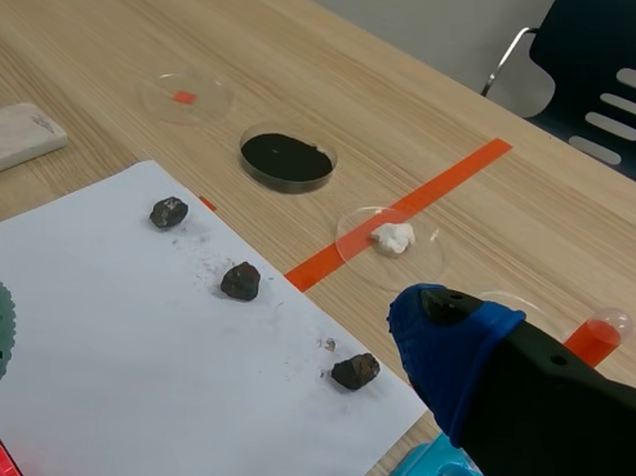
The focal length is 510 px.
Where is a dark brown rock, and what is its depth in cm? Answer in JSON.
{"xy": [355, 372], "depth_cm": 31.2}
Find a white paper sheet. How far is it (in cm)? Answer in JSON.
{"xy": [181, 430], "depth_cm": 29.3}
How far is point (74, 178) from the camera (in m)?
0.411
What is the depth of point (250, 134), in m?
0.481
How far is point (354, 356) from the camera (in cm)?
32.4
